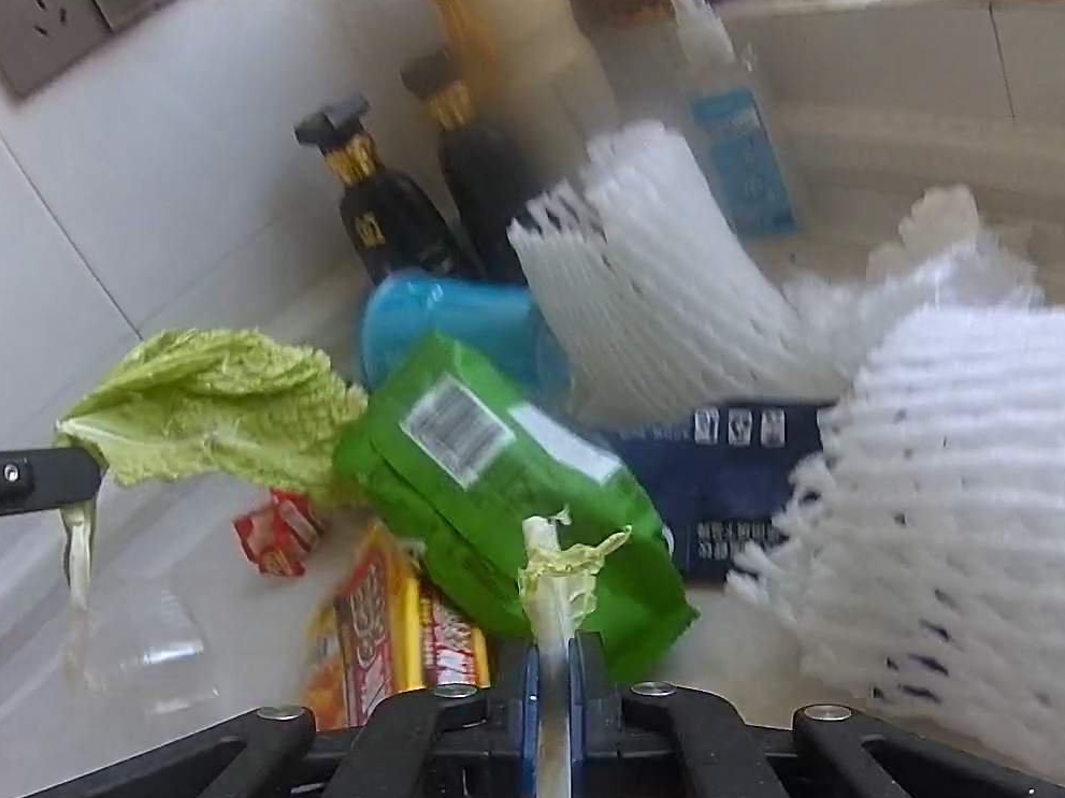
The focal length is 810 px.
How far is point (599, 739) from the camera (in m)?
0.095
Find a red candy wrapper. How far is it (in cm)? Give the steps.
Position in the image: (278, 535)
Edges: (259, 506), (305, 563)
Size in pixels = sqrt((305 - 259)^2 + (563 - 506)^2) = 73 px
True size ≈ 3.3 cm
Distance = focal length * true size / size in pixels = 810 * 3.3 / 73 = 36.6 cm
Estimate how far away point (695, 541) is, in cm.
25.0
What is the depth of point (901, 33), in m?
0.292
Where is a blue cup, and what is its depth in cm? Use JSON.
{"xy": [500, 321], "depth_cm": 33.2}
